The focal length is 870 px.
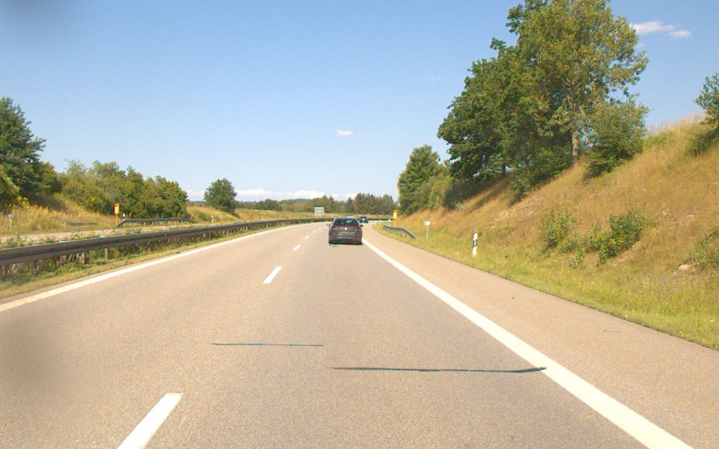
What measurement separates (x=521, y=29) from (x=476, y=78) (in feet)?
70.8

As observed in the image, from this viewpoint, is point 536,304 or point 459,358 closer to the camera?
point 459,358

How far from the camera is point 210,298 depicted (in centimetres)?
1505

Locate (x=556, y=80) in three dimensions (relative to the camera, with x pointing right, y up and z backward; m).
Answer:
(12.01, 8.40, -53.22)

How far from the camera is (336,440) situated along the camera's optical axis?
5969mm

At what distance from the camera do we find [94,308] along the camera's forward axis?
1316cm

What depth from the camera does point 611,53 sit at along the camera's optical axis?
50388 millimetres

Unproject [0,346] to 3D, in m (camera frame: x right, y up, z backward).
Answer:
(-3.94, -1.27, -9.52)

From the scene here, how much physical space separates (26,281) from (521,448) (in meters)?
13.1

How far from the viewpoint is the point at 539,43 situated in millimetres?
50066

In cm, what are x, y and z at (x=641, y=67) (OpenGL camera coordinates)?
(1668, 887, -5176)

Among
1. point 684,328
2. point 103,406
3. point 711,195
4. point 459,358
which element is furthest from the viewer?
point 711,195

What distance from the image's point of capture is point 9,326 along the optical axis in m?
10.9

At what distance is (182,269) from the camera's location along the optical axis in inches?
872

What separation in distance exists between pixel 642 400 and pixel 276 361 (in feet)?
11.8

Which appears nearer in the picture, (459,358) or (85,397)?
(85,397)

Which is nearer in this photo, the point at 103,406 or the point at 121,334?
the point at 103,406

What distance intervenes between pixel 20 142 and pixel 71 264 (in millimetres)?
55360

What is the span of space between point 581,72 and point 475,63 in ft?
91.9

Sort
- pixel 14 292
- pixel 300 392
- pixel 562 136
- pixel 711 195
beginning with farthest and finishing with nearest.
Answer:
pixel 562 136, pixel 711 195, pixel 14 292, pixel 300 392

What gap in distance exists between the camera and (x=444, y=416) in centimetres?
673

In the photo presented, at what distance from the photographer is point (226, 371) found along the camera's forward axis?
8345mm

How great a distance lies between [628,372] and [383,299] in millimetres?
7234
